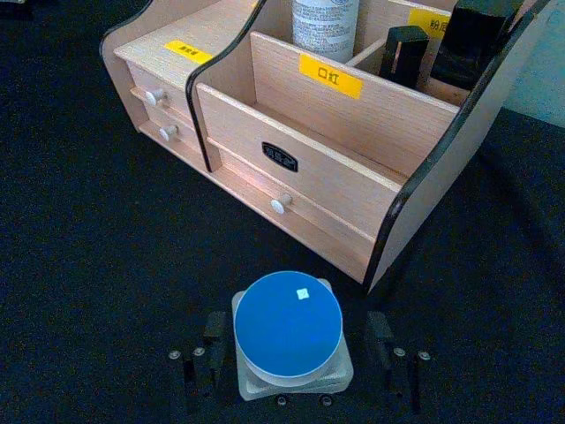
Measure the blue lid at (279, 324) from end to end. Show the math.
Physical size ~ 5.2 cm
Edges: (234, 324), (342, 324)
Apparent size = 342 - 234 = 108 px
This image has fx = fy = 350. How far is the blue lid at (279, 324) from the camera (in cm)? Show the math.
Distance from the camera = focal length * physical size / apparent size = 350 * 5.2 / 108 = 16.9 cm
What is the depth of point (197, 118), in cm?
26.0
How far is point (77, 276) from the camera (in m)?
0.256
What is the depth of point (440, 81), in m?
0.202
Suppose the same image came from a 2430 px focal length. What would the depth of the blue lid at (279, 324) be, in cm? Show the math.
Distance from the camera = focal length * physical size / apparent size = 2430 * 5.2 / 108 = 117.0 cm
